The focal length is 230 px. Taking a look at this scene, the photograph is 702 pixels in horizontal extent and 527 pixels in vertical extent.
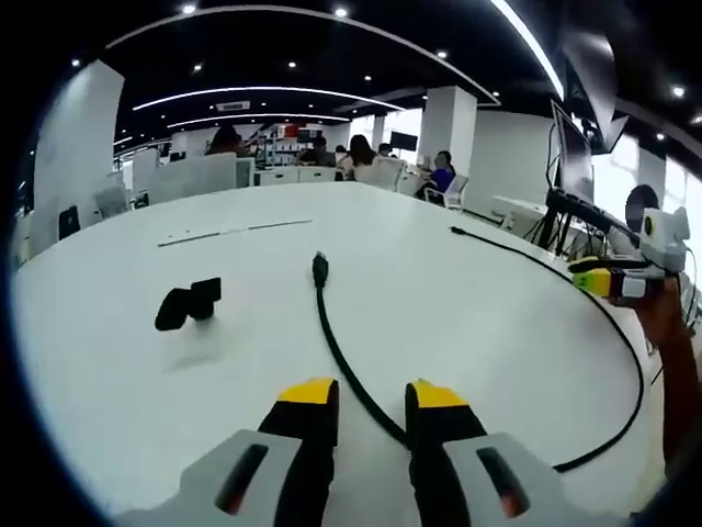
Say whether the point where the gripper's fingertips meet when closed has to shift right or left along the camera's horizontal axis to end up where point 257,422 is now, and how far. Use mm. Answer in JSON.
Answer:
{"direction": "left", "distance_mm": 56}

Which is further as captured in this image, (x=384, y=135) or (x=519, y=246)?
(x=384, y=135)

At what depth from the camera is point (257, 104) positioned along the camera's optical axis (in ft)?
15.407

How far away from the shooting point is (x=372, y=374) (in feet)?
0.446

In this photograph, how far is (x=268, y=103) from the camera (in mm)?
4741

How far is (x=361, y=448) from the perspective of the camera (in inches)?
3.56

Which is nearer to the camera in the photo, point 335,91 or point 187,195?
point 187,195

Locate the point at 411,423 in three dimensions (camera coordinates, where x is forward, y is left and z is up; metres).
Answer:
(0.086, -0.021, -0.069)

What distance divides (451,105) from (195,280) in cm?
459.6

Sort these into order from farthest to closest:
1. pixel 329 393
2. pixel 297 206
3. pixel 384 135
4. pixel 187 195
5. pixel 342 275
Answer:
1. pixel 384 135
2. pixel 187 195
3. pixel 297 206
4. pixel 342 275
5. pixel 329 393

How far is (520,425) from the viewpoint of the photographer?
0.094 metres

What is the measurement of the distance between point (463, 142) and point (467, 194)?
140.2 centimetres

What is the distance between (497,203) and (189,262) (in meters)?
2.583

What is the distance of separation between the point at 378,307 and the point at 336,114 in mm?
6806

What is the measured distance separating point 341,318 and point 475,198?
5295mm

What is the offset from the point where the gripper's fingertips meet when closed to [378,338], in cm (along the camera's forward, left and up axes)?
(4.2, -1.2, -0.1)

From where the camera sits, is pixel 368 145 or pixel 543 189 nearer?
pixel 368 145

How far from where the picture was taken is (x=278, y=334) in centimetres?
15.9

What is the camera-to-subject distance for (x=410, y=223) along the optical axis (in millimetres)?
463

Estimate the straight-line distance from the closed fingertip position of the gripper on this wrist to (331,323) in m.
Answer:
0.059

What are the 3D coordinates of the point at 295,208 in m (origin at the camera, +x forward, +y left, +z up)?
(0.509, 0.164, 0.144)

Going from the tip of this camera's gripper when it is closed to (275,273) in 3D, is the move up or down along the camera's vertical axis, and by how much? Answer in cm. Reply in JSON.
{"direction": "up", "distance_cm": 4.6}

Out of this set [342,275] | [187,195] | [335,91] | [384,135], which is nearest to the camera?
[342,275]

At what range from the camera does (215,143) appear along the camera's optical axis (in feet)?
4.666

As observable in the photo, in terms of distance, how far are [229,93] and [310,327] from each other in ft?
20.477

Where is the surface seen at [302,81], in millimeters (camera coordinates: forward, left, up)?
(3660, 1392, 4096)

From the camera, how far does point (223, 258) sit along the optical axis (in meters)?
0.258
